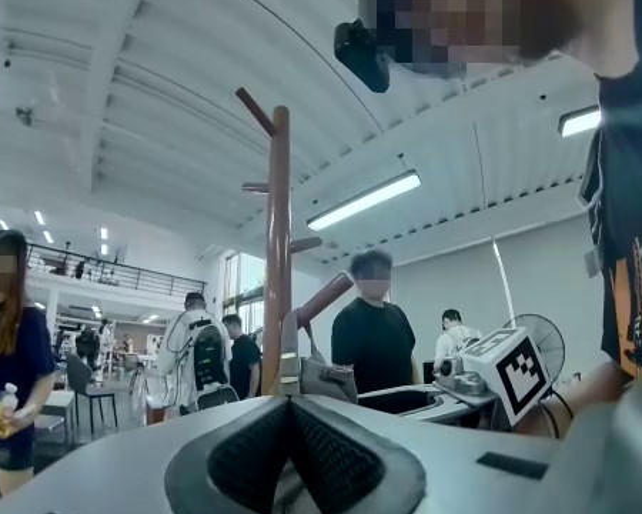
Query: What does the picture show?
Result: A wide-angle view of a bright indoor workspace with several people, a brown coat rack-like stand with pegs, and a white box bearing a black-and-white square marker.
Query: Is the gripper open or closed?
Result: It looks closed.
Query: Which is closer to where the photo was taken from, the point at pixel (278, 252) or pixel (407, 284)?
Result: point at pixel (278, 252)
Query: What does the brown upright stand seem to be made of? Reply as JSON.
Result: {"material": "wood"}
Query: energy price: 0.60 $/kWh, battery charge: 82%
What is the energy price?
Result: 0.60 $/kWh
